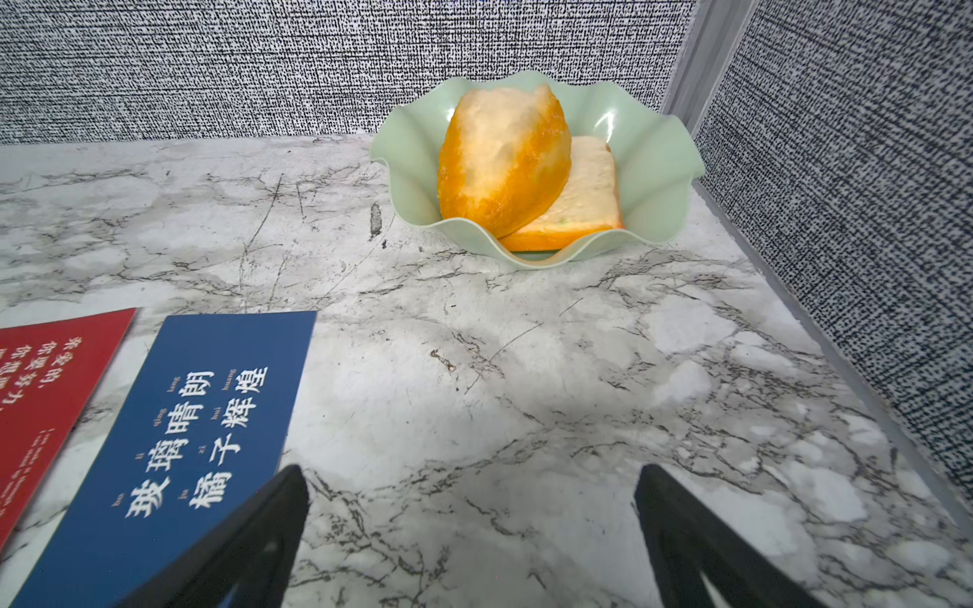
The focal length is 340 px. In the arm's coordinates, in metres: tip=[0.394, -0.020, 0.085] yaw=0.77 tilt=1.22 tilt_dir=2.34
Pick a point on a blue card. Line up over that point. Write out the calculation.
Blue card: pixel (194, 444)
Spot straight below the gripper: (476, 541)
Offset right in the picture ~ -0.142 m
Offset up in the picture ~ 0.037 m
Picture right, in the arm's axes = (cos(yaw), sin(yaw)) = (cos(0.77), sin(0.77)) = (0.718, 0.696)
Picture up, in the arm's axes = (-sin(yaw), cos(yaw)) = (-0.696, 0.718)
Move = offset right * picture right + offset up * picture up = -0.142 * (0.718, 0.696) + 0.037 * (-0.696, 0.718) = (-0.128, -0.072) m
Target = tip + move = (0.394, -0.020) + (-0.128, -0.072) = (0.266, -0.092) m
Distance to move = sqrt((-0.128)**2 + (-0.072)**2) = 0.147 m
Already lined up (within 0.02 m)? 0.147 >= 0.02, so no
